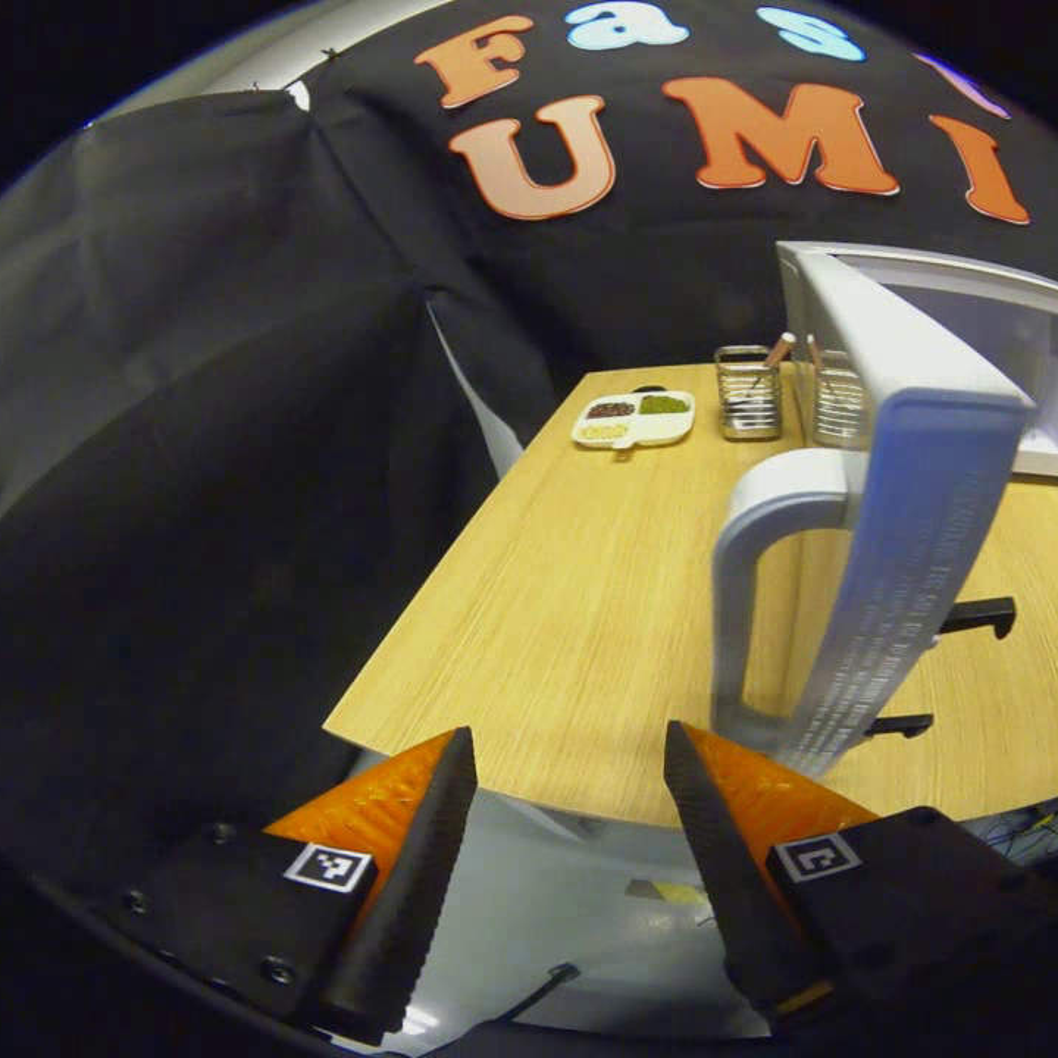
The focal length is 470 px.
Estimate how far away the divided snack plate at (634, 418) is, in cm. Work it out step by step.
True size ≈ 16.3 cm
Edge pixels: (574, 428), (695, 413)
Size in the image = √((695 − 574)² + (428 − 413)²) = 122 px
Depth = focal length × true size ÷ size in the image = 470 × 16.3 ÷ 122 = 62.8 cm
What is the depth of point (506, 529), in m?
0.473
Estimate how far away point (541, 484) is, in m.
0.539
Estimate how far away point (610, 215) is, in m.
0.644
